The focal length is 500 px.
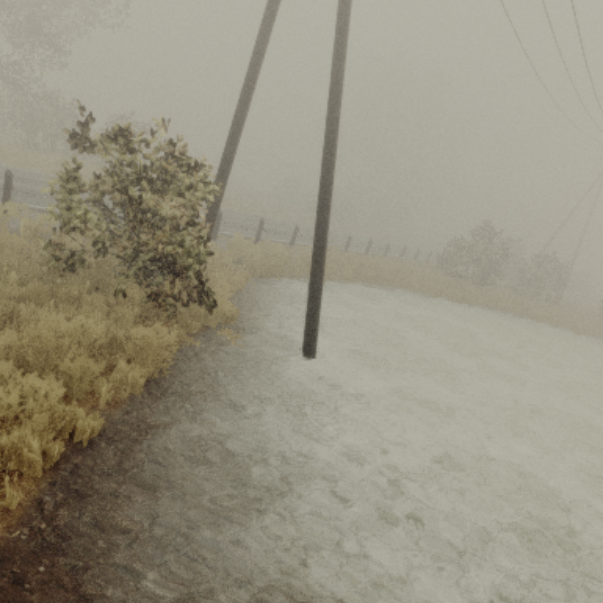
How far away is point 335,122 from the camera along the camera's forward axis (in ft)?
31.3

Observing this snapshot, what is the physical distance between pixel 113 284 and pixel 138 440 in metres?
4.32

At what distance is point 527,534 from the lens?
6.27 m

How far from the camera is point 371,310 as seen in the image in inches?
657

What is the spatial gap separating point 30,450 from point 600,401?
15.6 meters

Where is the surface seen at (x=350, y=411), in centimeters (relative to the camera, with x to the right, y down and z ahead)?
(76, 182, 808)

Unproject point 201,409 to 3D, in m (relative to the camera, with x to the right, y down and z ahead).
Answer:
(-1.33, 1.44, 6.34)

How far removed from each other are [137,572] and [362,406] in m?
5.45

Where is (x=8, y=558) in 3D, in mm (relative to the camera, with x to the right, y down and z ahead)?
(-2094, 1837, 3204)

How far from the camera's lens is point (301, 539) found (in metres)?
4.59

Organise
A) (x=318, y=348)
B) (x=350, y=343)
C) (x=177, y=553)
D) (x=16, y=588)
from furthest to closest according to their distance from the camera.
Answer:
(x=350, y=343)
(x=318, y=348)
(x=177, y=553)
(x=16, y=588)

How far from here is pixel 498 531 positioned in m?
6.11

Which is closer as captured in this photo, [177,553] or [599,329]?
[177,553]

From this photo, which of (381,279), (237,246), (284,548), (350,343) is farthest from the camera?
(381,279)

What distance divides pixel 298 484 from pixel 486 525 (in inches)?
98.4

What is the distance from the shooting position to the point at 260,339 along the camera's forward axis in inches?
393

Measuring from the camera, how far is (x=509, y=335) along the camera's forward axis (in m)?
21.1

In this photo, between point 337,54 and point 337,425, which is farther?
point 337,54

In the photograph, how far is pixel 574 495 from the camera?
8.00 m

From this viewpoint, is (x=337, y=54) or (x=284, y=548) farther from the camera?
(x=337, y=54)

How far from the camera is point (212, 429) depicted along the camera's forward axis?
595 cm

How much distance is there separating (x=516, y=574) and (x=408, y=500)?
1.33 metres
